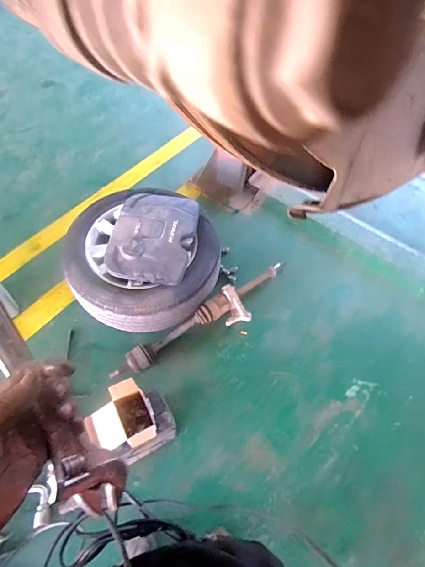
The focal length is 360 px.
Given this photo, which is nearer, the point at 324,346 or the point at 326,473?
the point at 326,473

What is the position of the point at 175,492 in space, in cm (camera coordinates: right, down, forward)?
(-12.9, 72.3, 125.5)

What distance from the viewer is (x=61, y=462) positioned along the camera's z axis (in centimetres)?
34.9

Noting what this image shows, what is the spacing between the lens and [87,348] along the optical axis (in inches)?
59.80

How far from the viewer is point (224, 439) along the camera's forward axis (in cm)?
138.1

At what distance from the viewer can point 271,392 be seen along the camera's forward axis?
57.71 inches

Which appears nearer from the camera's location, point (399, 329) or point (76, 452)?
point (76, 452)

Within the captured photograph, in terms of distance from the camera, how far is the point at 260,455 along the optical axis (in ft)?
4.43

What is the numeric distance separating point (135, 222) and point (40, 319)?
581 millimetres

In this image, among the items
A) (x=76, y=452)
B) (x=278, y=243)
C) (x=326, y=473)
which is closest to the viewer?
(x=76, y=452)

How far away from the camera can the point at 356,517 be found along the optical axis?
125.6 cm

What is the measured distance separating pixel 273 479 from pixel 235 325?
1.996 ft

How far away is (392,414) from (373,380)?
0.14m

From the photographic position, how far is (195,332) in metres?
1.54

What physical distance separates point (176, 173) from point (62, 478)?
1890mm

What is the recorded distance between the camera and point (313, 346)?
157.1 centimetres

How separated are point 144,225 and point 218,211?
0.49 metres

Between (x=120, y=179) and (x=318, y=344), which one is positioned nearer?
(x=318, y=344)

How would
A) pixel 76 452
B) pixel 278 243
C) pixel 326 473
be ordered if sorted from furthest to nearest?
1. pixel 278 243
2. pixel 326 473
3. pixel 76 452

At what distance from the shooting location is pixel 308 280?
5.770 feet

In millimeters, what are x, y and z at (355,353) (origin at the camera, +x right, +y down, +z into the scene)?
(616, 303, 1565)

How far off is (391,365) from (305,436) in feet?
1.63

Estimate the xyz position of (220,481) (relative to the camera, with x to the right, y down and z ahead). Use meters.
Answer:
(0.030, 0.707, 1.296)
